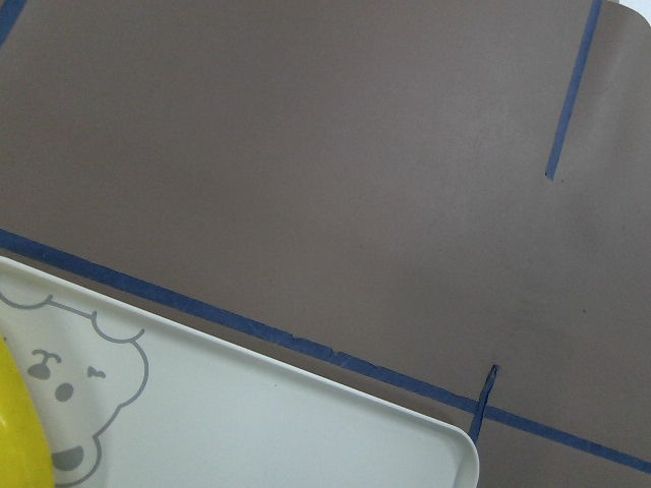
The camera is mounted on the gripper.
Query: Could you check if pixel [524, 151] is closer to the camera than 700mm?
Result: yes
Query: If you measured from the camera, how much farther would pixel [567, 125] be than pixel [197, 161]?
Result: around 114mm
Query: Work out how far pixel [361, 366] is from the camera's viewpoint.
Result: around 342mm
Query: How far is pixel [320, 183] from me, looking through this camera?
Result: around 339mm
